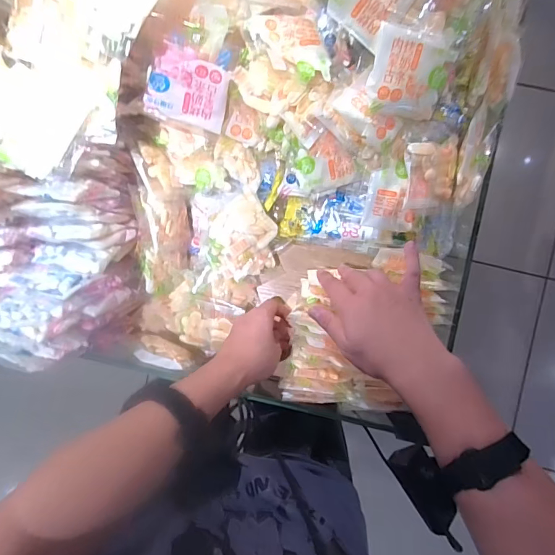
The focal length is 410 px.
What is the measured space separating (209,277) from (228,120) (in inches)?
8.06

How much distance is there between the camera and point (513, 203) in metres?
1.448

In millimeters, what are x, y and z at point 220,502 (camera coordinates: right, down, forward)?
(-57, 226, 413)

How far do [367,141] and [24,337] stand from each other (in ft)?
1.384

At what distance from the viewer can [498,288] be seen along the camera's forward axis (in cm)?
135.3

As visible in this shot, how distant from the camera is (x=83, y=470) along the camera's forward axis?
307mm

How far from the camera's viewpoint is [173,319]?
55.7 centimetres

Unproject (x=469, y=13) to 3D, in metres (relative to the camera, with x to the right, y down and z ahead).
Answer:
(0.190, -0.262, 0.408)

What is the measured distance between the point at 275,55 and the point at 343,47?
0.312ft

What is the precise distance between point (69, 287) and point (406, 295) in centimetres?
35.9

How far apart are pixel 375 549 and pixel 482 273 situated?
3.954 ft

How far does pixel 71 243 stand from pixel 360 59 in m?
0.385

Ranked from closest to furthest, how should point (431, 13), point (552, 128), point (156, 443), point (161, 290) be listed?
point (156, 443), point (431, 13), point (161, 290), point (552, 128)

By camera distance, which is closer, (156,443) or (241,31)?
(156,443)

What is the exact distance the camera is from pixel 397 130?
18.25 inches

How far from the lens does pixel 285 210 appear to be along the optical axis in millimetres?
551

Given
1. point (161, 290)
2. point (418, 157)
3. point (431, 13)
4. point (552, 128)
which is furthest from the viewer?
point (552, 128)

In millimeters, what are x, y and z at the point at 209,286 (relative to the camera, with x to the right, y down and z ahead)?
(-94, 12, 565)

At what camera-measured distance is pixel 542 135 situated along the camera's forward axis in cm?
134.5

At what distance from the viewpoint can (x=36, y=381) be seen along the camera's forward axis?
5.132 ft

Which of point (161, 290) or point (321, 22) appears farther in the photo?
point (161, 290)

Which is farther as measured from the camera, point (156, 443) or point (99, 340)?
point (99, 340)

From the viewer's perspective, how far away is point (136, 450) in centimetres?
33.6
